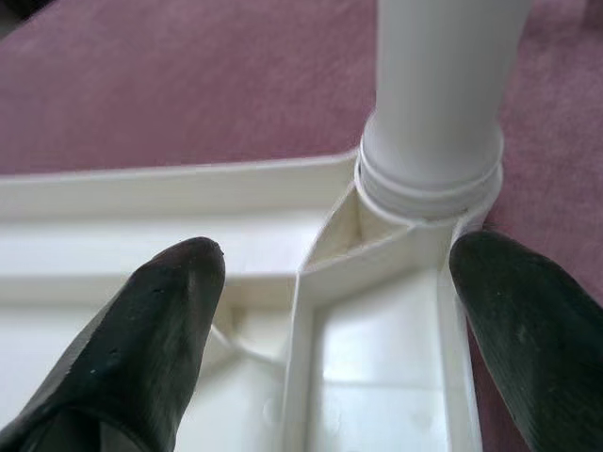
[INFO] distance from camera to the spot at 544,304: 7 cm
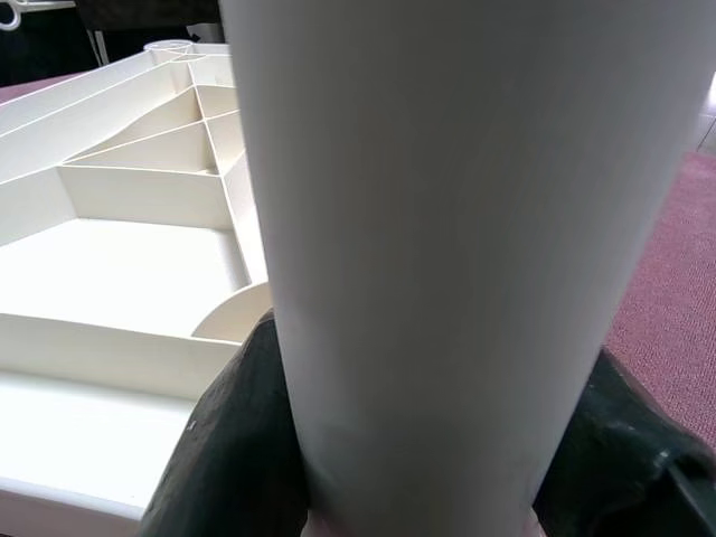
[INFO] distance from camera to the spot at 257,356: 7 cm
